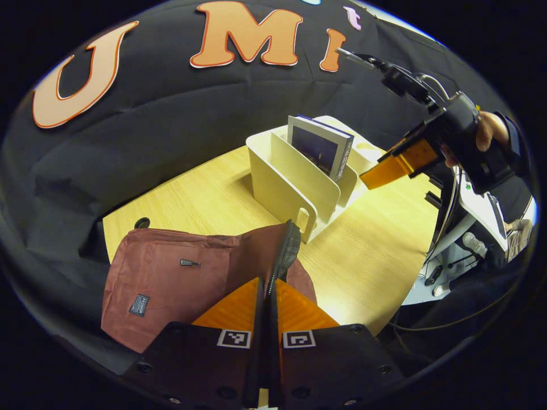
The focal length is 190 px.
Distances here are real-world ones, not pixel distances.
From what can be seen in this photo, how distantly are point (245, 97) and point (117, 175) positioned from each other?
1.573ft

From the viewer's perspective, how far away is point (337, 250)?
41.0 cm

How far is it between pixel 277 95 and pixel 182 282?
0.694 m

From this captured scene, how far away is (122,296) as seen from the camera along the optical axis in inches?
7.90

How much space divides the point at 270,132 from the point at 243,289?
16.67 inches

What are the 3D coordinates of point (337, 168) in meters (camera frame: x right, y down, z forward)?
(0.136, -0.089, 0.366)

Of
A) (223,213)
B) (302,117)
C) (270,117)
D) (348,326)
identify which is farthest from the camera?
(270,117)

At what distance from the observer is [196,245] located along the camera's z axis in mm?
315

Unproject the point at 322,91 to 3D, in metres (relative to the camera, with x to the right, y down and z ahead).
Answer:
(0.250, -0.624, 0.706)

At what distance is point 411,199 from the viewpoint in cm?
54.9

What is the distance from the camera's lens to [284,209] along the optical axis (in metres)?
0.421

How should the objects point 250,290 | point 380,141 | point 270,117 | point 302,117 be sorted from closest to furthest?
point 250,290, point 302,117, point 270,117, point 380,141

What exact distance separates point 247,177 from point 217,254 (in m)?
0.339

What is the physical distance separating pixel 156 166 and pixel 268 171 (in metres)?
0.364

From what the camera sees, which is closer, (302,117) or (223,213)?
(302,117)

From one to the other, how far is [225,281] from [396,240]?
1.504 ft

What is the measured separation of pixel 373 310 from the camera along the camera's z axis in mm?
300

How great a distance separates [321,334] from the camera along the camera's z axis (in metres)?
0.061

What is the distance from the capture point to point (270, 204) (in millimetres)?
464

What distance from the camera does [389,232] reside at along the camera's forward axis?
0.445m

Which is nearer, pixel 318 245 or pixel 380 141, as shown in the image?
pixel 318 245

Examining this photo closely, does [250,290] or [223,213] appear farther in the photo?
[223,213]

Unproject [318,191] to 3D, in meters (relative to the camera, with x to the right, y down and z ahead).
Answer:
(0.106, -0.038, 0.421)
